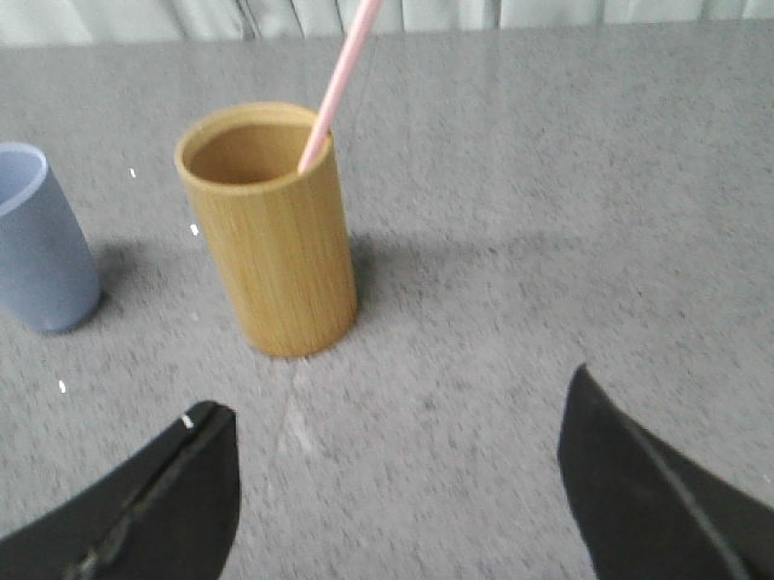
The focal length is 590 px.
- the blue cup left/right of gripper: Left.
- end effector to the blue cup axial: 0.250 m.
